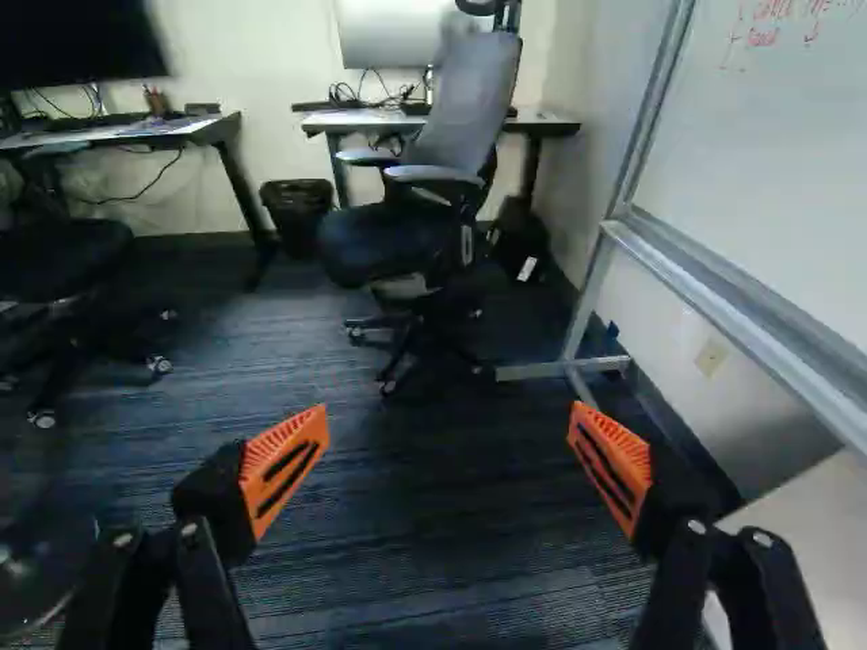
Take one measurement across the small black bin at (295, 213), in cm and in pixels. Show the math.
Actual span ≈ 43.9 cm
Endpoints: (295, 179), (295, 257)
Span in the image = 257 − 179 = 78 px
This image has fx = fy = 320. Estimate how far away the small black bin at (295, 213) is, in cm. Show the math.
Depth = focal length × actual span ÷ span in the image = 320 × 43.9 ÷ 78 = 180.1 cm
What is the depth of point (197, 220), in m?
1.987
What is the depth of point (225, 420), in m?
1.110
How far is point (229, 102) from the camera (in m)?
1.614
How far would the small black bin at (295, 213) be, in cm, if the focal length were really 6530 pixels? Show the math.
Depth = focal length × actual span ÷ span in the image = 6530 × 43.9 ÷ 78 = 3675.2 cm
